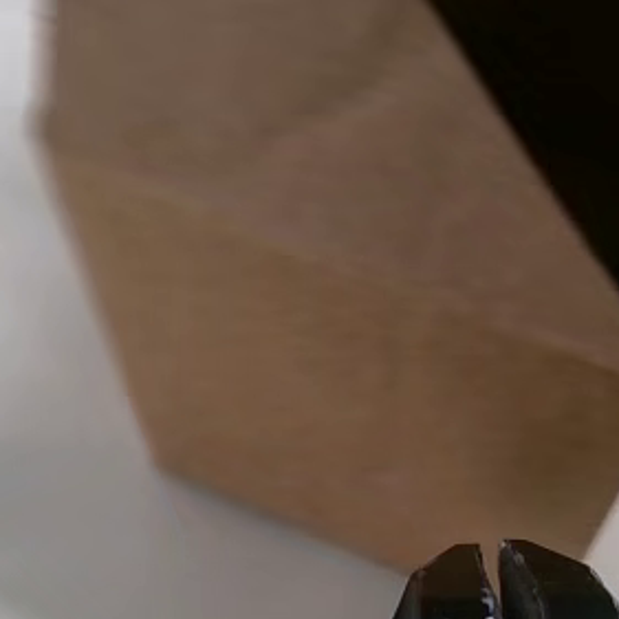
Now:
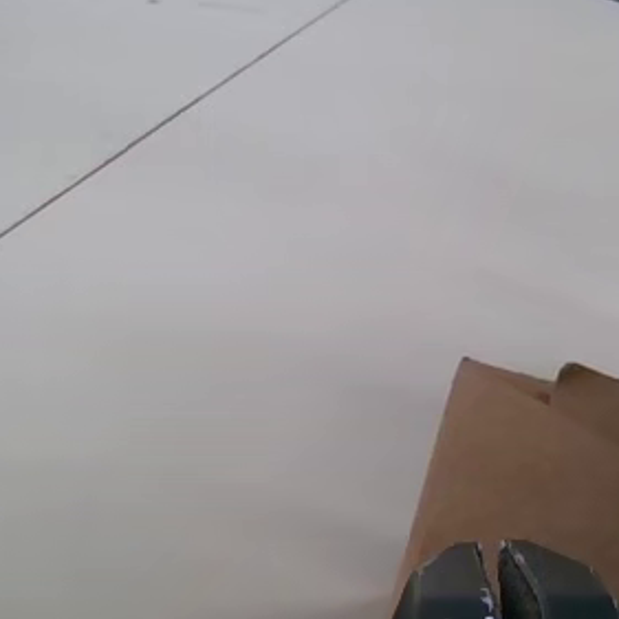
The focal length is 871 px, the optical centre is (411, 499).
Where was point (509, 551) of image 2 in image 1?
on the gripper
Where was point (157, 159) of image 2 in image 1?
out of view
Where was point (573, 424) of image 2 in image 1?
moved
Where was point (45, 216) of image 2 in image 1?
out of view
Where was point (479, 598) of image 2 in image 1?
on the gripper
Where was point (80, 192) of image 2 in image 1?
out of view
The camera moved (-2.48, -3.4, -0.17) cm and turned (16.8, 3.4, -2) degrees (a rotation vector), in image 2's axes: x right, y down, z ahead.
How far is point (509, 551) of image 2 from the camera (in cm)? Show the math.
Match in image 1: it moves with the camera, so can't triangulate
Estimated depth: about 8.4 cm
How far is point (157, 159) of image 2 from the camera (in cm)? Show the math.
Match in image 1: out of view, so can't triangulate
Estimated depth: about 28.5 cm
